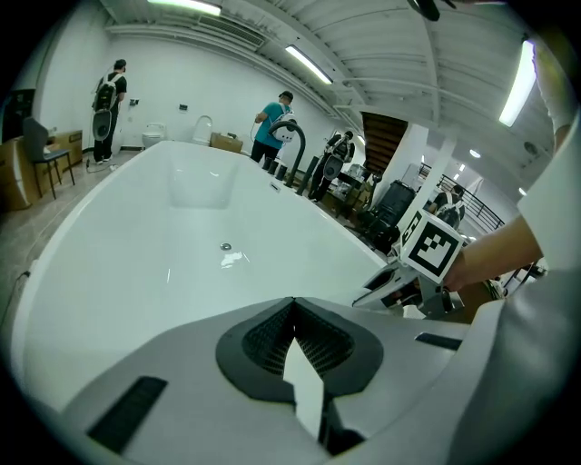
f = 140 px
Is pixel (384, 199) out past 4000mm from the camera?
No.
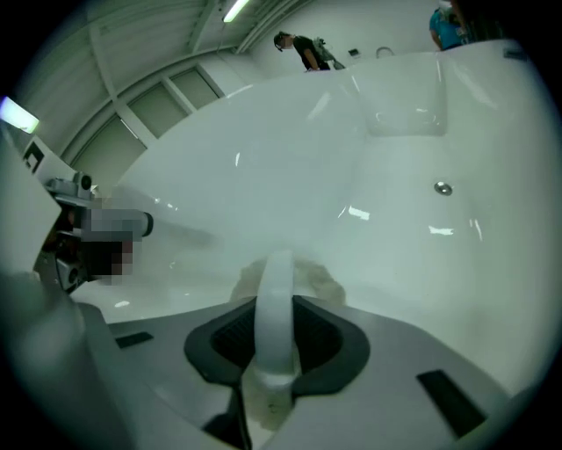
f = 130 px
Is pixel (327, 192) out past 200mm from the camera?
Yes.
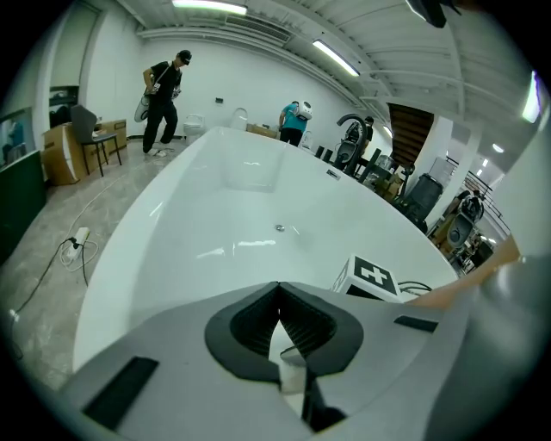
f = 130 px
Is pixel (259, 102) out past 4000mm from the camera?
No.
